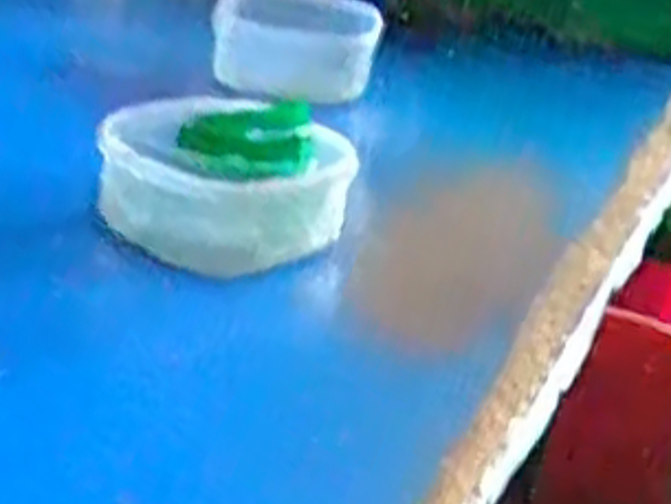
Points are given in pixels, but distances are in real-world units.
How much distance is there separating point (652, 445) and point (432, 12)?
83.3 centimetres

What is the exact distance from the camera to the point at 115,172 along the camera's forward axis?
963mm

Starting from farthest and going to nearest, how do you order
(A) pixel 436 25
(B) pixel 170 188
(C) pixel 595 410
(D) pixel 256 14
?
(A) pixel 436 25, (C) pixel 595 410, (D) pixel 256 14, (B) pixel 170 188

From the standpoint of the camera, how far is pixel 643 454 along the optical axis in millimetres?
1648

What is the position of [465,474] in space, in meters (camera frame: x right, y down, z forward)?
(0.072, 0.123, 0.735)

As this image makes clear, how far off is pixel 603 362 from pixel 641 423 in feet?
0.365

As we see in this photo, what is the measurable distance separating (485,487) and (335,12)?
0.748m

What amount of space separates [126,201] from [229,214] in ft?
0.267

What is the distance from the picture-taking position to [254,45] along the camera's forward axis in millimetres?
1363

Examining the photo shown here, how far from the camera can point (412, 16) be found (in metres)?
2.183

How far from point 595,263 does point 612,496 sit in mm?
688

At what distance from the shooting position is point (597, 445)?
1.622 m

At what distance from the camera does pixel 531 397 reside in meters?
0.840

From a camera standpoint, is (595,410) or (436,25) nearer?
(595,410)

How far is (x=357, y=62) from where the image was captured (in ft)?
4.486

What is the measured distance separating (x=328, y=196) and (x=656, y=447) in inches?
32.34

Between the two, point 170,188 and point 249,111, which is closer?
point 170,188

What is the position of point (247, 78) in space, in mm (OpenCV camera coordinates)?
(-93, -184, 1398)

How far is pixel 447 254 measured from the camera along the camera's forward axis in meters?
1.006

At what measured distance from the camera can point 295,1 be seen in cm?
134.7

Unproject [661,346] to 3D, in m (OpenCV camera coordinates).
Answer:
(0.404, 0.118, 1.665)

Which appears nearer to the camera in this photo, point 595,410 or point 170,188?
point 170,188

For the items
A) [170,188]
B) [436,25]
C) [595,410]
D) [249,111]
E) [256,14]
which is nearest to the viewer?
[170,188]
